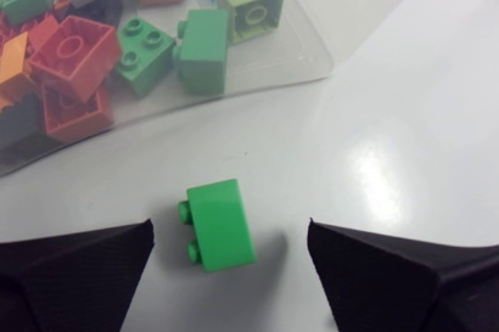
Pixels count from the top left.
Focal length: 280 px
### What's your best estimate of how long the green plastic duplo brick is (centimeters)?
3.1 centimetres

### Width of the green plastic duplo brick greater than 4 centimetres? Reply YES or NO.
NO

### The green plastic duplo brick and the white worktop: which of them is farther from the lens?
the white worktop

